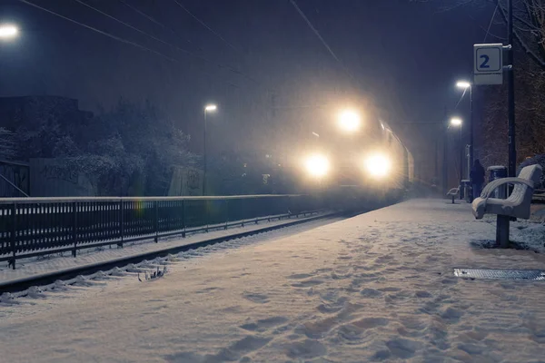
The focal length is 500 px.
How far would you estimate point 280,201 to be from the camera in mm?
24969

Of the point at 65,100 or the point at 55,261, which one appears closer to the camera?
the point at 55,261

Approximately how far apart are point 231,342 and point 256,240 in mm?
11270

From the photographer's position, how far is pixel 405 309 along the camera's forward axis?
15.1 feet

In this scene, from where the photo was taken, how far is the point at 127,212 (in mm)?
12945

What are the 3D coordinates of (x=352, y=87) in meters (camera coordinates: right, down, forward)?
(3.81, -4.45, 23.56)

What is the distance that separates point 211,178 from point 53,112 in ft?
59.2

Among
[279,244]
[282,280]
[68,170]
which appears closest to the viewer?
[282,280]

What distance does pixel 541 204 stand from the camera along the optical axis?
18250 mm

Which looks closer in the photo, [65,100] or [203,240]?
[203,240]

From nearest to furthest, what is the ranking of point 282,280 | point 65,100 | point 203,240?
point 282,280 < point 203,240 < point 65,100

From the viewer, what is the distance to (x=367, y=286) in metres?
5.58

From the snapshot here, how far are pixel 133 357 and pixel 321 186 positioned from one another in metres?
23.1

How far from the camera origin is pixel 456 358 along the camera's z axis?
3377 millimetres

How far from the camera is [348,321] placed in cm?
422

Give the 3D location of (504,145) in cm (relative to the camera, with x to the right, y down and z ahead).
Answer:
(1964, -304, 4212)

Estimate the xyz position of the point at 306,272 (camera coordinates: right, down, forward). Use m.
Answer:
(0.44, 1.18, 6.41)

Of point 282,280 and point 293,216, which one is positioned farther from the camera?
point 293,216

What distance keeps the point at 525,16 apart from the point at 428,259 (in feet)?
34.7

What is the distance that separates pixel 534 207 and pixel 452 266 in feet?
43.3

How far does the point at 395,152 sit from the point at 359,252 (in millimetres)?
20182

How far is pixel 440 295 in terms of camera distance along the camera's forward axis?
17.0 ft

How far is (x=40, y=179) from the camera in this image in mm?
43094
